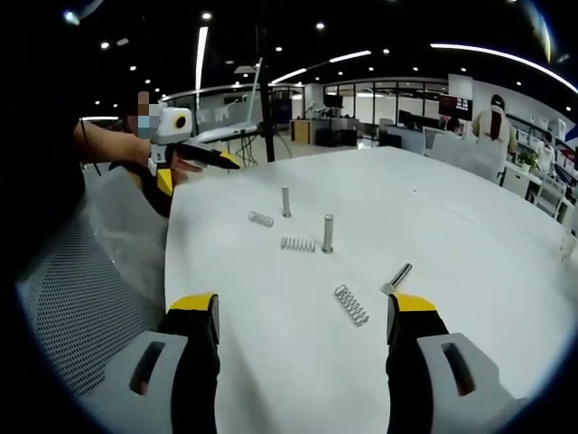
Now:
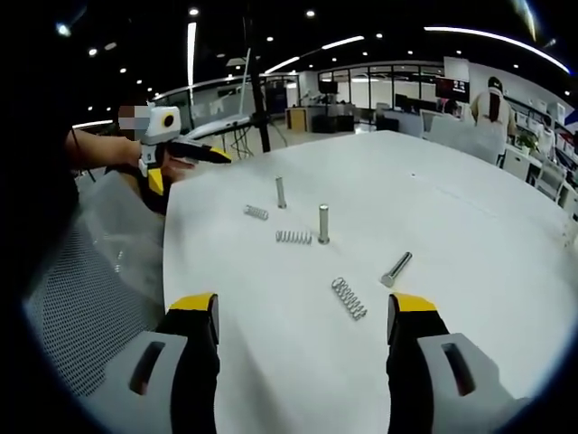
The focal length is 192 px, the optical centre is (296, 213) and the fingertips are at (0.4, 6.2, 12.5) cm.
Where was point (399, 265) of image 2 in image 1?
[399, 275]
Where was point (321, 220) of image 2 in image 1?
[326, 230]
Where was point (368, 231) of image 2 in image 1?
[370, 243]
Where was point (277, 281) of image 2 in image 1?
[281, 286]
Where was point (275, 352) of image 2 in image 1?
[276, 355]
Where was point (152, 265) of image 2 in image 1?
[152, 264]
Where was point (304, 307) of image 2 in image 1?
[307, 312]
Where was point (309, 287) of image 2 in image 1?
[312, 293]
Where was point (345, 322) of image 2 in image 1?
[346, 327]
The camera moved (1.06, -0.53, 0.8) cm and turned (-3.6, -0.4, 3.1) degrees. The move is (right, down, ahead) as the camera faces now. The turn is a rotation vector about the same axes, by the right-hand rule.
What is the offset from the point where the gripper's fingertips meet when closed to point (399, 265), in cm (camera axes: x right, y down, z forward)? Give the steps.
Match in image 1: (399, 275)
Lens distortion: too large to triangulate
Estimated depth ≈ 20.6 cm
Right of the camera ≈ 12.5 cm
Down from the camera ≈ 6.3 cm
From the fingertips = (right, down, depth) - fingertips = (12.5, 6.3, 20.6) - (0.4, 6.2, 12.5) = (12.1, 0.1, 8.1) cm
Would closing now pinch that exact spot? no
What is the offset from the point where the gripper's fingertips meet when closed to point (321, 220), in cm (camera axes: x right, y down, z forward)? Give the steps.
Match in image 1: (326, 230)
Lens distortion: small
With the camera's turn undone = (326, 230) rotated by (3.6, 0.4, -3.1) degrees = (328, 216)
Parallax in x = 328 - 321 = 7 px, too small to triangulate
Estimated depth ≈ 24.5 cm
Right of the camera = (x - centre x) · depth / focal length = (321 - 296) · 24.5 / 192 = 3.2 cm
Down from the camera = (y - centre y) · depth / focal length = (220 - 213) · 24.5 / 192 = 0.9 cm
From the fingertips = (right, down, depth) - fingertips = (3.2, 0.9, 24.5) - (0.4, 6.2, 12.5) = (2.8, -5.3, 12.0) cm
Would closing now pinch that exact spot? no
